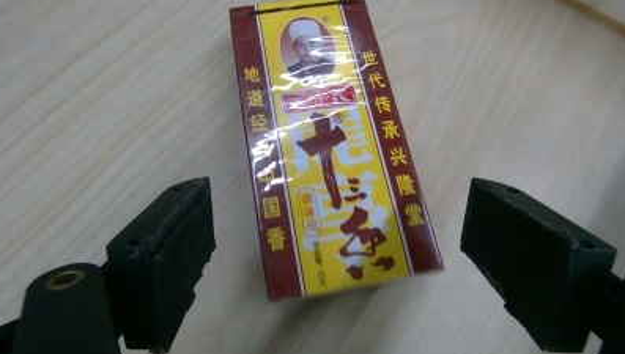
Q1. Along the viewing direction, how far away is the spot at pixel (x=512, y=199) (cm)?
A1. 8.1 centimeters

Q2. Which is further into the scene, the spot at pixel (x=74, y=99) or the spot at pixel (x=158, y=346)?
A2. the spot at pixel (x=74, y=99)

Q3. Depth estimate for the spot at pixel (x=386, y=7), please. (Unit: cm)
A3. 17.6 centimeters

Q4. What's the distance to the spot at pixel (x=449, y=46) from the camera position (cm)?
A4. 16.9 centimeters

